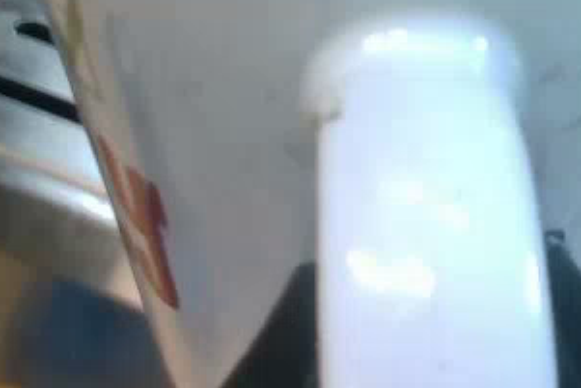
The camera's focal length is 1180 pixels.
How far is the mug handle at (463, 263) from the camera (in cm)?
8.5
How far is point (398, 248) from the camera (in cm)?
8.2
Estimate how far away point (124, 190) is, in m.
0.130
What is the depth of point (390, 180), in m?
0.087
